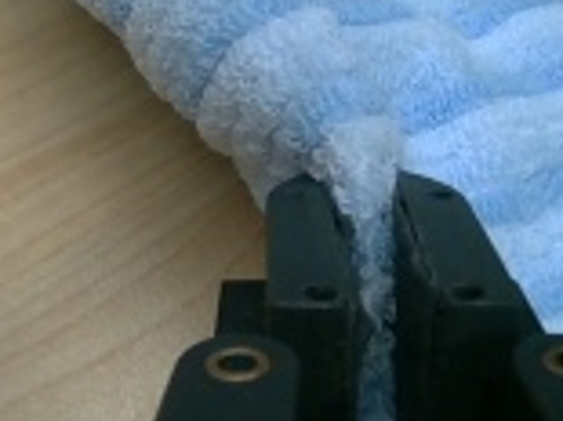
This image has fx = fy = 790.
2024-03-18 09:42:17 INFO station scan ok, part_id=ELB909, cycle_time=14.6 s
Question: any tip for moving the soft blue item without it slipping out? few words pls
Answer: Keep a firm grip, lift slowly

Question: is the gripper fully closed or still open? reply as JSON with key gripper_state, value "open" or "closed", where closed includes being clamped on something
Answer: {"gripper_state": "closed"}

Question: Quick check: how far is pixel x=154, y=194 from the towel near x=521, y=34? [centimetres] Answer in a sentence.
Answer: A straight line from pixel x=154, y=194 to the towel near x=521, y=34 would be 8.0 cm long.

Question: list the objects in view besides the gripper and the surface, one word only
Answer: Towel

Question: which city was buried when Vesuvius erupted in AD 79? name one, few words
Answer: Pompeii, in Roman Italy

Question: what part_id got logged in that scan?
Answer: part_id is ELB909

